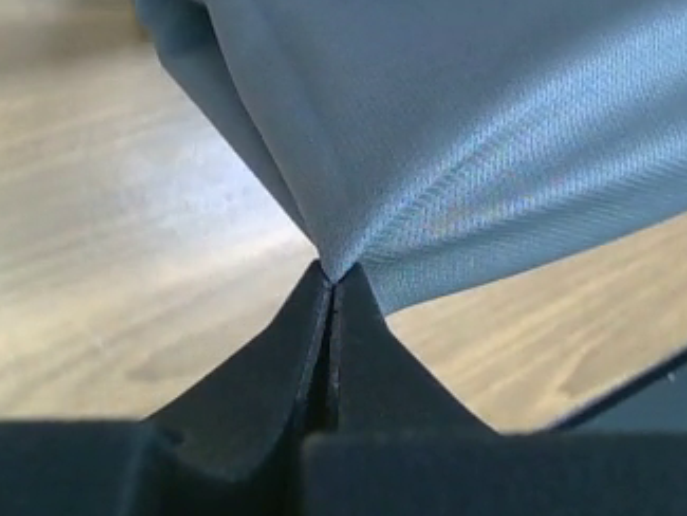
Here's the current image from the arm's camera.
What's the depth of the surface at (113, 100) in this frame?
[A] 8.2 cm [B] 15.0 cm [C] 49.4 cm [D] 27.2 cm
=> [D] 27.2 cm
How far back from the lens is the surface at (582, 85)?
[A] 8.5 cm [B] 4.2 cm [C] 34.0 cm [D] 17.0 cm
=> [D] 17.0 cm
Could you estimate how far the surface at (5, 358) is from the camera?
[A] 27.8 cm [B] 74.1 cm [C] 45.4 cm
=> [A] 27.8 cm
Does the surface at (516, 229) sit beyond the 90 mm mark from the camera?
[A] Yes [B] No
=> [A] Yes
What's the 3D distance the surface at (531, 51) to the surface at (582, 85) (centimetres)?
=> 1.3 cm.
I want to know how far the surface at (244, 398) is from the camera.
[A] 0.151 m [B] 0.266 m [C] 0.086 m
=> [C] 0.086 m
